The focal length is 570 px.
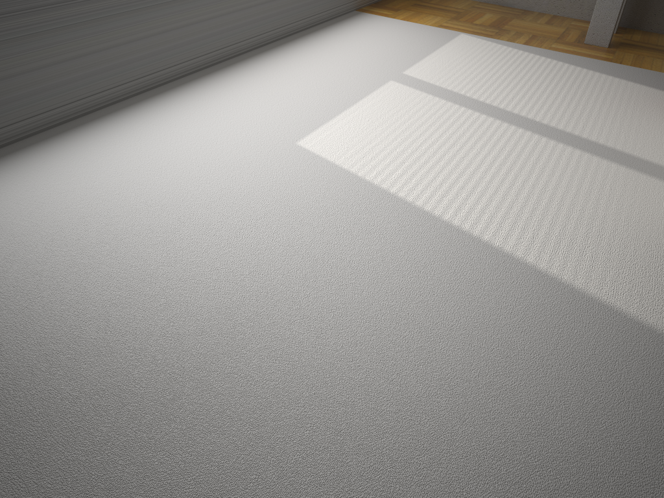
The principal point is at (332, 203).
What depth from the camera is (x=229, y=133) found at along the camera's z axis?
3.01 metres

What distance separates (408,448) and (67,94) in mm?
2438

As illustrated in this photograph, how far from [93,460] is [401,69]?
3.32m

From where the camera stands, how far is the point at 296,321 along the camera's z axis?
1857 mm

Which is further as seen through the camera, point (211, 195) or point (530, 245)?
point (211, 195)

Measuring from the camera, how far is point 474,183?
8.95 ft

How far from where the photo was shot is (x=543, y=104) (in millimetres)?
3689

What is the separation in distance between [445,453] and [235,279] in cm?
91

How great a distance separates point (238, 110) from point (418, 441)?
2.25 metres

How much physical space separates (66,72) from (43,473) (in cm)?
211

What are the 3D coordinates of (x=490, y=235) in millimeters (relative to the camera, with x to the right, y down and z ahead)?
(654, 132, 2363)

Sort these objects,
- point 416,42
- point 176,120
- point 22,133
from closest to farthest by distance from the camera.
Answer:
point 22,133
point 176,120
point 416,42

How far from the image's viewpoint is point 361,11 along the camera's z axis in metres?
5.48

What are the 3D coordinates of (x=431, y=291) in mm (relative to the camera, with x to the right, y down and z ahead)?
(353, 313, 2032)

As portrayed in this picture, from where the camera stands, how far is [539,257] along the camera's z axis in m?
2.25

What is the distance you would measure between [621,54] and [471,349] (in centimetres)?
400

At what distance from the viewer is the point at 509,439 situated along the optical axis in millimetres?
1533

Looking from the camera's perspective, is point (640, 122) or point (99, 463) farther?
point (640, 122)

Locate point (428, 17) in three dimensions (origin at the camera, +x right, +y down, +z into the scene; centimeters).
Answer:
(92, -177, 546)

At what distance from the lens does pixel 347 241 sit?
7.40 feet

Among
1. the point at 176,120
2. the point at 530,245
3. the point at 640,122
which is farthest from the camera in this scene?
the point at 640,122

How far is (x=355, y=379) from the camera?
5.48 feet

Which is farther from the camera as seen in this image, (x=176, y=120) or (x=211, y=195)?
(x=176, y=120)
